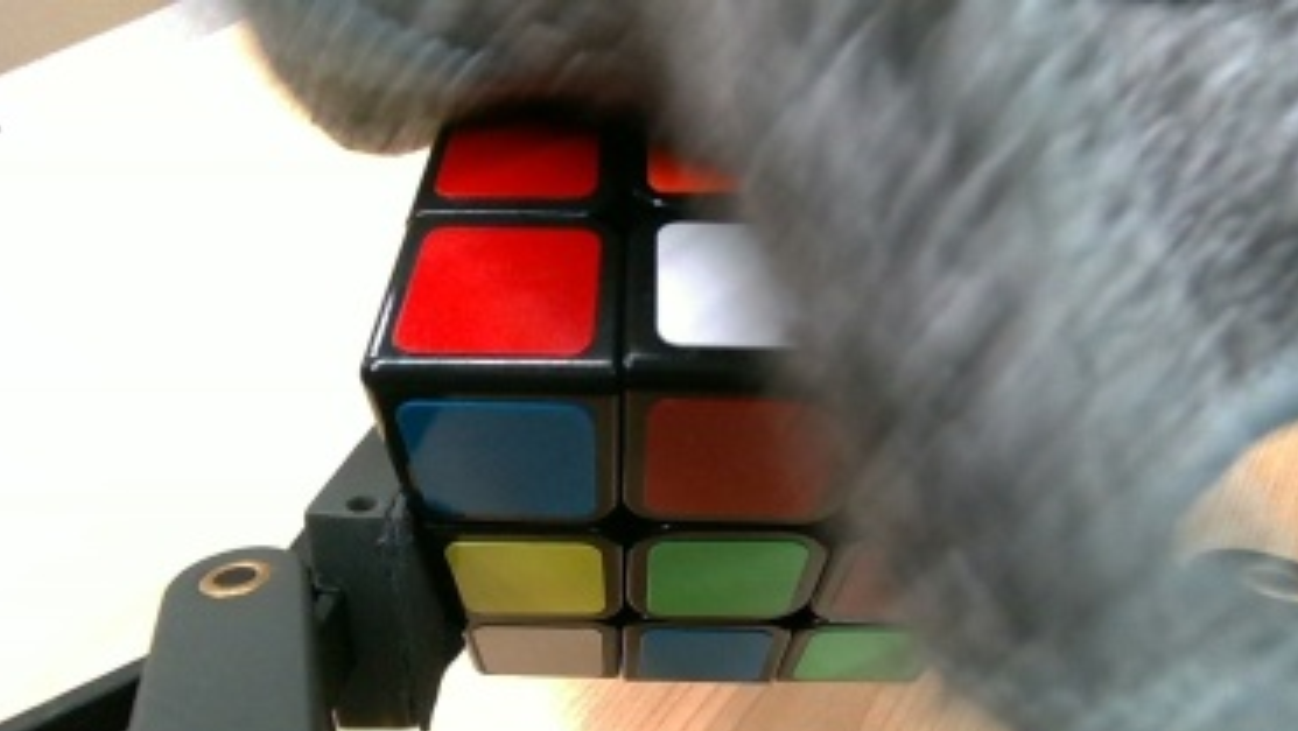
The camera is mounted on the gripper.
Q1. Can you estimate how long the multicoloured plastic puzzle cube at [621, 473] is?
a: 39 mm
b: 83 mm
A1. b

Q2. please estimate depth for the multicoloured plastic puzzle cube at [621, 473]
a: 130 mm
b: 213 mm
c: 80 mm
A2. c

